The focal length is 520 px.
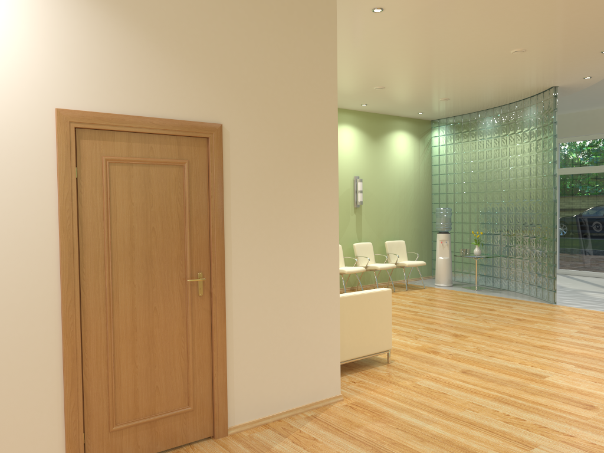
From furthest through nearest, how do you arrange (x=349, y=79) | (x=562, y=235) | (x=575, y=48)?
(x=562, y=235) > (x=349, y=79) > (x=575, y=48)

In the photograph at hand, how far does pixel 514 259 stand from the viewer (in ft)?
30.4

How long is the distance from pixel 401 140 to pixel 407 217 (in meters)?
1.58

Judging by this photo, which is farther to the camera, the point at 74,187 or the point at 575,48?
the point at 575,48

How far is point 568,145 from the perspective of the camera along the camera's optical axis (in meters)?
11.4

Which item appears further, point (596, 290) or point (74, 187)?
point (596, 290)

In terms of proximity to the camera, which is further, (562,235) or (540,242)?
(562,235)

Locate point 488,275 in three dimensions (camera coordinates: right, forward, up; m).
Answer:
(3.54, 9.92, -0.93)

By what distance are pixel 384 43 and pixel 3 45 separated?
4058 millimetres

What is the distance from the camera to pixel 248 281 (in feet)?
12.0

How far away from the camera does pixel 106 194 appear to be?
3.07 m

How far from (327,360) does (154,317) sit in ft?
4.89

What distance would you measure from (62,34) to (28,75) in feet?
1.00

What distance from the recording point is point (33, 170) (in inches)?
112

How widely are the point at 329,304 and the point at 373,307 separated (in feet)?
3.31

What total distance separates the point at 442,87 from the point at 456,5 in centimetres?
333

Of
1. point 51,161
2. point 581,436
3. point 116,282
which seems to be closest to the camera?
point 51,161

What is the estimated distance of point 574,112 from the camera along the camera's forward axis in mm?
11138

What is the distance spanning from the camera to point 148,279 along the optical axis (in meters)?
3.25

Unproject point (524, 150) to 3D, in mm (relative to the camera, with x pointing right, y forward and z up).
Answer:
(3807, 8967, 1299)

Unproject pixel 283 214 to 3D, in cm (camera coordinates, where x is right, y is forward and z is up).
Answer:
(-14, 383, 9)

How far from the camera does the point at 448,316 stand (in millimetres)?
7333

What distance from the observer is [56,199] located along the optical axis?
9.54 feet
